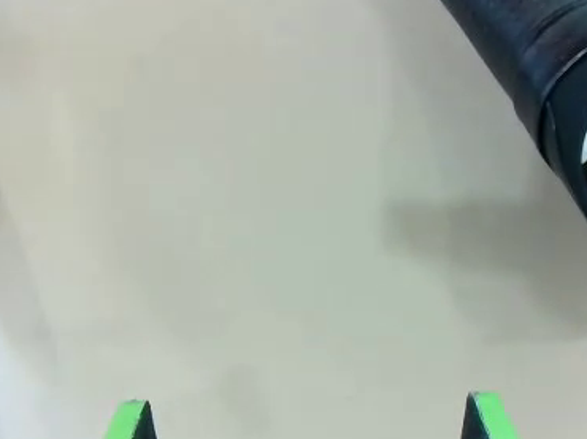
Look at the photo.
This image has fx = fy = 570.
### What distance is there between point (454, 78) and point (491, 251)?
Options: 3.6 centimetres | 5.7 centimetres | 9.2 centimetres
9.2 centimetres

### Please report the distance between the lens and point (454, 78).
Options: 50.4 centimetres | 28.3 centimetres
28.3 centimetres

### Could you estimate how far point (451, 381) is from the camera?
Options: 31.3 centimetres | 47.9 centimetres
31.3 centimetres

### Estimate depth: point (491, 251).
Options: 29.2 centimetres | 46.1 centimetres
29.2 centimetres

